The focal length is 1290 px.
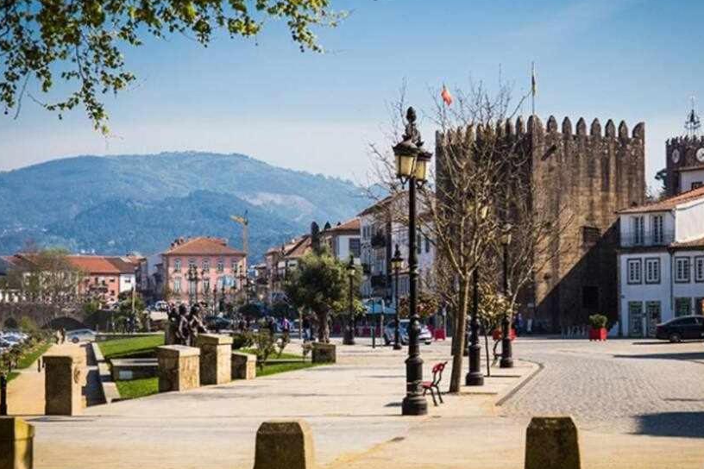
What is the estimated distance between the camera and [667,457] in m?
14.8

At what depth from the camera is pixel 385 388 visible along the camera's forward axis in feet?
101

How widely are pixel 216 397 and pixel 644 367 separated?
15070 mm

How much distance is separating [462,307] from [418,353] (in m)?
5.12

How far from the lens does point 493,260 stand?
62.0 metres

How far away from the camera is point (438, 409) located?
23.5m

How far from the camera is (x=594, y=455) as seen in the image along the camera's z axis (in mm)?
15216

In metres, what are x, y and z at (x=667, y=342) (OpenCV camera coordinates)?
(15.67, 5.38, 64.08)

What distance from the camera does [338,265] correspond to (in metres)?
74.9

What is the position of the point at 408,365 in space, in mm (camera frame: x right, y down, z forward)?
(989, 2303, 22625)

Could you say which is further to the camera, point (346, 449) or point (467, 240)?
point (467, 240)

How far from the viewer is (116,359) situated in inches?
2129

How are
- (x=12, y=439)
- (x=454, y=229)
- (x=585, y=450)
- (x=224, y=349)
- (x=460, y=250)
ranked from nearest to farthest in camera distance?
(x=12, y=439)
(x=585, y=450)
(x=460, y=250)
(x=224, y=349)
(x=454, y=229)

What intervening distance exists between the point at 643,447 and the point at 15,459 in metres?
8.26

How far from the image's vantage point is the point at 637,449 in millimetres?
15895

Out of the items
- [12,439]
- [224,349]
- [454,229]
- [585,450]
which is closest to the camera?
[12,439]

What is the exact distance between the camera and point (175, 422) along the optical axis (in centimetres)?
2182

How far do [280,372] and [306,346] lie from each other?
9.38m

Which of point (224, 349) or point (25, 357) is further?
point (25, 357)

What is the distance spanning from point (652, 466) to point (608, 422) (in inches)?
249

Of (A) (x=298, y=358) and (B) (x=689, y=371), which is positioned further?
(A) (x=298, y=358)

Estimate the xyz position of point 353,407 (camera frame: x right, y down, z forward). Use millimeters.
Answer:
(25, 3308, 24721)

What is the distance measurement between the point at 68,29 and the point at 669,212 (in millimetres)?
67876
